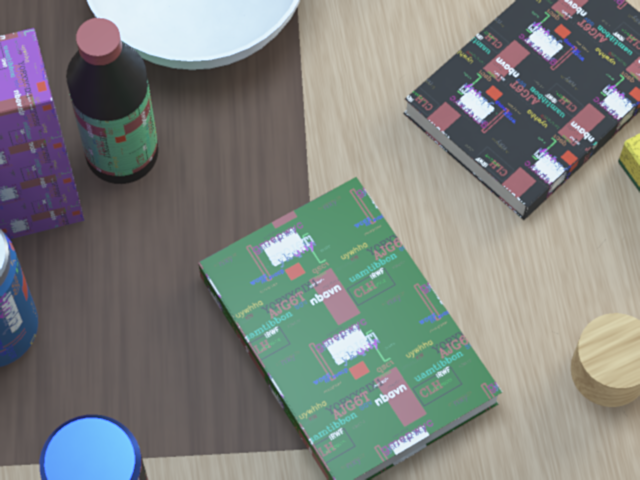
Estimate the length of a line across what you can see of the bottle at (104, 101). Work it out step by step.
Real size ~ 5.5 cm
Opposite edges: (74, 109), (149, 91)
Apparent size = sqrt((149 - 74)**2 + (109 - 91)**2) = 77 px
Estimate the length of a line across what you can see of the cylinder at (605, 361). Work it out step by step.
Real size ~ 6.6 cm
Opposite edges: (605, 315), (605, 405)
Apparent size = 405 - 315 = 90 px
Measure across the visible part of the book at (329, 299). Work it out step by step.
Real size ~ 20.0 cm
Opposite edges: (279, 219), (422, 448)
Apparent size = sqrt((422 - 279)**2 + (448 - 219)**2) = 270 px
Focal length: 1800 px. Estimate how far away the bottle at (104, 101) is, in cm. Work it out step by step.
Distance from the camera = focal length * real size / apparent size = 1800 * 5.5 / 77 = 128.6 cm
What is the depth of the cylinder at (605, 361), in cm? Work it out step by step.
Distance from the camera = focal length * real size / apparent size = 1800 * 6.6 / 90 = 132.0 cm
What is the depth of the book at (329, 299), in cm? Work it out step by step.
Distance from the camera = focal length * real size / apparent size = 1800 * 20.0 / 270 = 133.3 cm
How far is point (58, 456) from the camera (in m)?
1.166
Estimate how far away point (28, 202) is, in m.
1.314
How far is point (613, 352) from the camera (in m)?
1.283
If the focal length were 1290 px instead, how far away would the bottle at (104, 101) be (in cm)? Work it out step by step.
Distance from the camera = focal length * real size / apparent size = 1290 * 5.5 / 77 = 92.1 cm
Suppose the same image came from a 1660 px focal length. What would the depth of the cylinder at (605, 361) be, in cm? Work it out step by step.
Distance from the camera = focal length * real size / apparent size = 1660 * 6.6 / 90 = 121.7 cm
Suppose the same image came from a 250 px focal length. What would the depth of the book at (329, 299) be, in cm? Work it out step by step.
Distance from the camera = focal length * real size / apparent size = 250 * 20.0 / 270 = 18.5 cm
